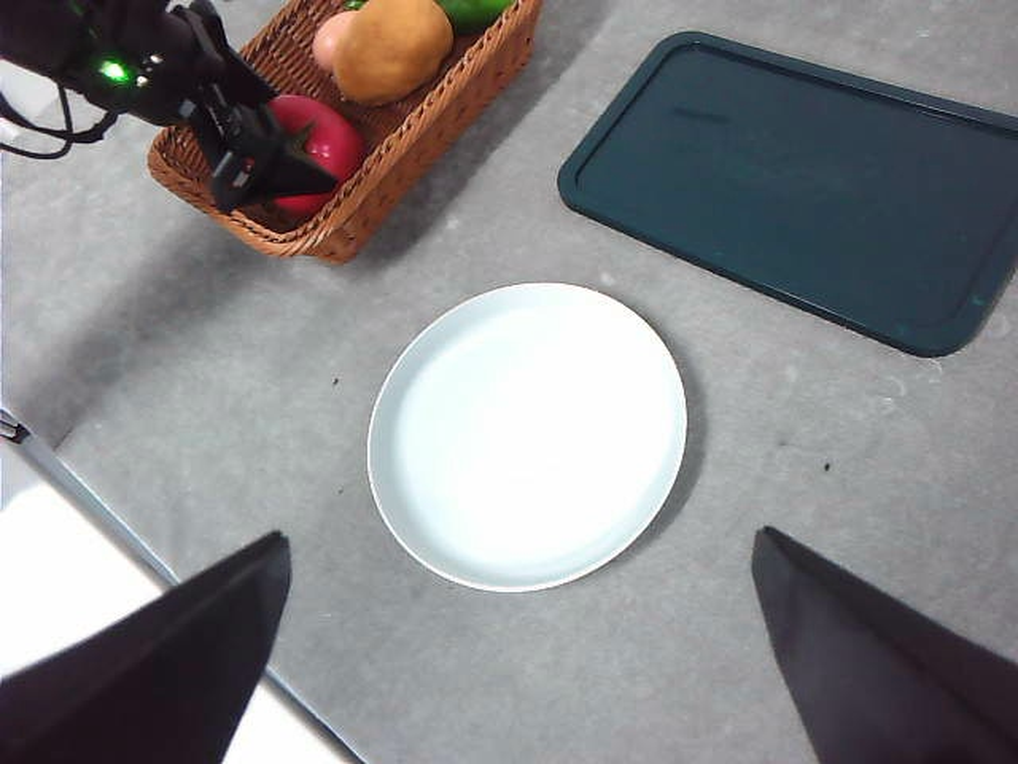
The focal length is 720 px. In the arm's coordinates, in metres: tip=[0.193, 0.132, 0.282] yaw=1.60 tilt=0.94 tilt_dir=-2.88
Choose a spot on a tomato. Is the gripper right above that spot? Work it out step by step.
Tomato: at (330, 142)
Where the gripper would land: (682, 712)
Offset right in the picture ≈ -0.192 m
Offset up in the picture ≈ 0.353 m
Picture right, in the arm's axes = (cos(yaw), sin(yaw)) = (cos(1.60), sin(1.60)) = (-0.029, 1.000)
Picture up, in the arm's axes = (-sin(yaw), cos(yaw)) = (-1.000, -0.029)
Move = offset right × picture right + offset up × picture up = -0.192 × (-0.029, 1.000) + 0.353 × (-1.000, -0.029) = (-0.347, -0.202) m
New position = tip + move = (0.193, 0.132) + (-0.347, -0.202) = (-0.154, -0.070) m
Distance to move = √((-0.347)² + (-0.202)²) = 0.402 m
Lined up (within 0.02 m)? 0.402 ≥ 0.02, so no
